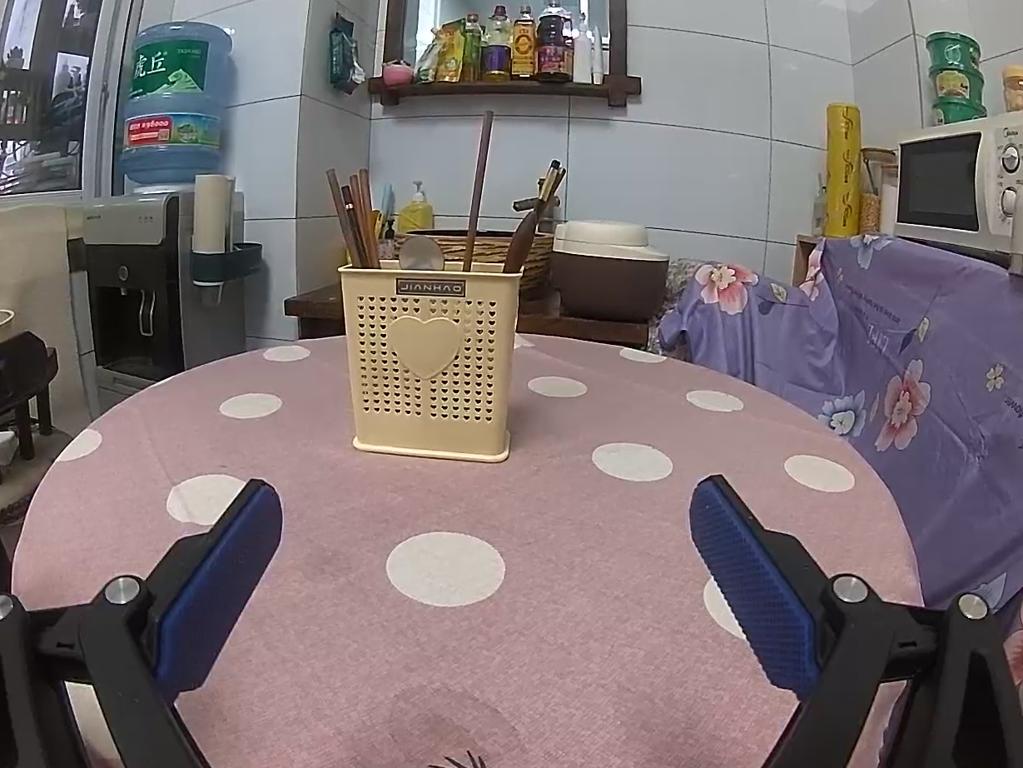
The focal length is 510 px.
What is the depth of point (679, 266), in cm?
115.3
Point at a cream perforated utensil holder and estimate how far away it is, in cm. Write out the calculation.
Location: (434, 364)
Edges: (349, 359), (511, 363)
Apparent size = √((511 - 349)² + (363 - 359)²) = 162 px
Real size ≈ 13.0 cm
Depth = focal length × real size / apparent size = 510 × 13.0 / 162 = 40.9 cm
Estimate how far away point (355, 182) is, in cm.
44.0
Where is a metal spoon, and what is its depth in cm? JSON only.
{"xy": [419, 254], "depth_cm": 40.6}
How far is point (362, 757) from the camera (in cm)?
14.9
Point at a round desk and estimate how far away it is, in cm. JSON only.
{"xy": [319, 631], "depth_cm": 21.9}
